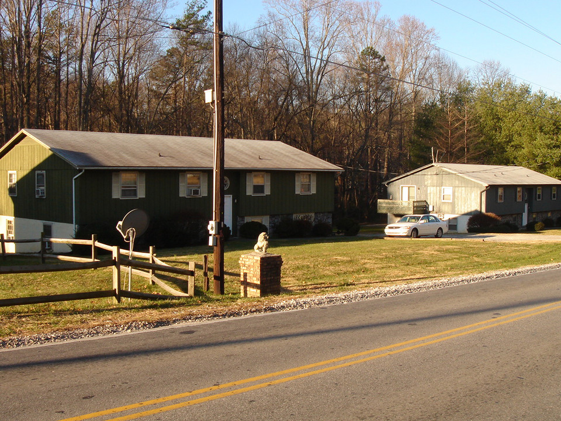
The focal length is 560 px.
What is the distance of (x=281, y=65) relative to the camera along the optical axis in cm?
5412

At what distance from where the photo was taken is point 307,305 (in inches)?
496

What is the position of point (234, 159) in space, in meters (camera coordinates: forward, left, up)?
(33.03, 2.74, 3.02)

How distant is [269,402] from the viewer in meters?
6.28

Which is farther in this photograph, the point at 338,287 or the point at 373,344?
the point at 338,287

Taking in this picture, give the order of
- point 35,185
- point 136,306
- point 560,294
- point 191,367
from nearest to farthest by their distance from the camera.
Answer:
1. point 191,367
2. point 136,306
3. point 560,294
4. point 35,185

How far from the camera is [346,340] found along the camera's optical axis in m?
9.24

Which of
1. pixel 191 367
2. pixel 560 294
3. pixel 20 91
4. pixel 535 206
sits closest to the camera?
pixel 191 367

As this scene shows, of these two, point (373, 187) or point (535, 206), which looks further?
point (373, 187)

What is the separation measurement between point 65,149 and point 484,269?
64.9 ft

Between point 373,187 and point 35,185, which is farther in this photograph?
point 373,187

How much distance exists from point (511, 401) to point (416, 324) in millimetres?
4118

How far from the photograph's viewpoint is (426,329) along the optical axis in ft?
33.1

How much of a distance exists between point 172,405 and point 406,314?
6.58 metres

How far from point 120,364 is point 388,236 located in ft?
92.3

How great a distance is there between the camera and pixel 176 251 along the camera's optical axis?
2453cm

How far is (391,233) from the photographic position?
3390 cm

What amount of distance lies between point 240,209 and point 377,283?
17.0m

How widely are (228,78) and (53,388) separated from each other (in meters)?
46.8

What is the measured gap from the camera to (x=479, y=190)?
1721 inches

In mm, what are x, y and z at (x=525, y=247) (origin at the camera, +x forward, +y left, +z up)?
(28197, -12313, -1868)

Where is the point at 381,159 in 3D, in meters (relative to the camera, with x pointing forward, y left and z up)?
(65.12, -11.79, 5.94)

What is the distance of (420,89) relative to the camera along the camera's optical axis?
222 feet
